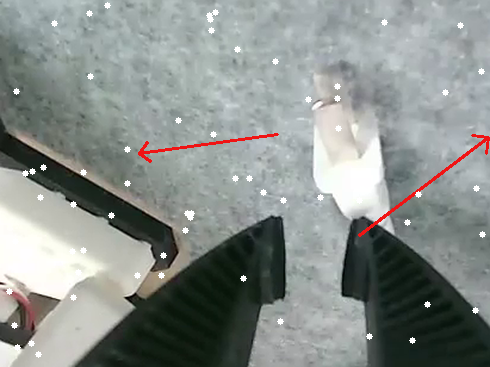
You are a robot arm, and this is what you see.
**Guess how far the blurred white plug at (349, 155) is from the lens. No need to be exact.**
13 centimetres

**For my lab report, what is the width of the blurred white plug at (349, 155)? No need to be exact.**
2 centimetres

